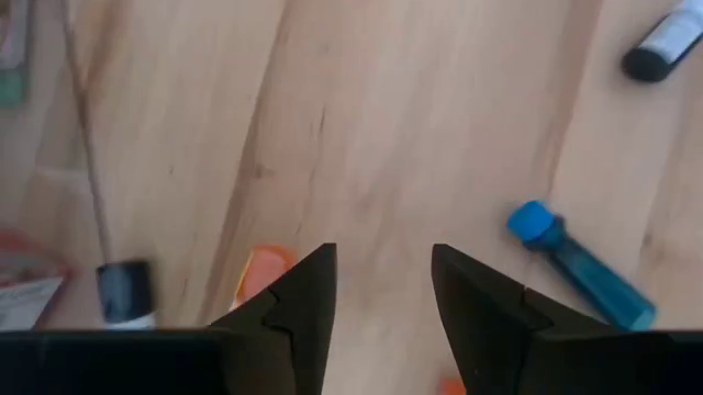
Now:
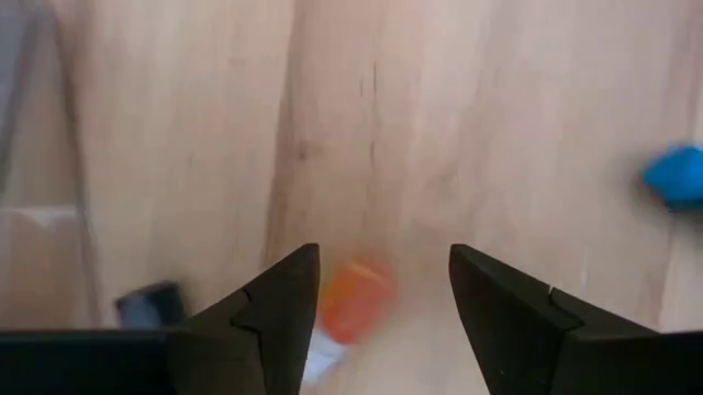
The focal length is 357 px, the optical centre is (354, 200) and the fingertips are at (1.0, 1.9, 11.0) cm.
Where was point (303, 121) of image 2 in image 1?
[262, 148]
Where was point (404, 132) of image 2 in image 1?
[338, 166]
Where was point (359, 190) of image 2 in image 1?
[298, 206]
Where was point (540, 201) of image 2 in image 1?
[434, 229]
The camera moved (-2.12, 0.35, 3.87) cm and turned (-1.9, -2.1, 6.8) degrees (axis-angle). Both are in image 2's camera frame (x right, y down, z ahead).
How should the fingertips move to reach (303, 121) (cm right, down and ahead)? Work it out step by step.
Match in image 1: (262, 148)
Lens distortion: small
Without the rotation = (262, 148) rotated by (1.9, 2.1, -6.8) degrees = (269, 147)
Shift in x = 269 - 303 = -34 px
Pixels from centre = 269 - 354 = -85 px
Depth = (focal length · move right - pixels from centre · move ahead) / shift = (357 · (-2.12) - (-85) · 3.87) / (-34) = (-756.84 - (-328.95)) / (-34) = -427.89 / (-34) = 12.6 cm
Right of the camera = (x - centre x) · depth / focal length = (303 - 354) · 12.6 / 357 = -1.8 cm
Down from the camera = (y - centre y) · depth / focal length = (121 - 200) · 12.6 / 357 = -2.8 cm
From the fingertips = (right, down, depth) - fingertips = (-1.8, -2.8, 12.6) - (1.0, 1.9, 11.0) = (-2.8, -4.7, 1.6) cm
If I closed now, would that point be between the fingertips? no
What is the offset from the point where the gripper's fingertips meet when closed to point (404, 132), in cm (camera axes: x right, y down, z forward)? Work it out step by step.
Match in image 1: (338, 166)
Lens distortion: small
Without the rotation = (338, 166) rotated by (1.9, 2.1, -6.8) degrees = (346, 155)
Shift in x = 346 - 404 = -58 px
Pixels from centre = 346 - 354 = -8 px
Depth = (focal length · move right - pixels from centre · move ahead) / shift = (357 · (-2.12) - (-8) · 3.87) / (-58) = (-756.84 - (-30.96)) / (-58) = -725.88 / (-58) = 12.5 cm
Right of the camera = (x - centre x) · depth / focal length = (404 - 354) · 12.5 / 357 = 1.8 cm
Down from the camera = (y - centre y) · depth / focal length = (132 - 200) · 12.5 / 357 = -2.4 cm
From the fingertips = (right, down, depth) - fingertips = (1.8, -2.4, 12.5) - (1.0, 1.9, 11.0) = (0.8, -4.3, 1.5) cm
If I closed now, would that point be between the fingertips? no
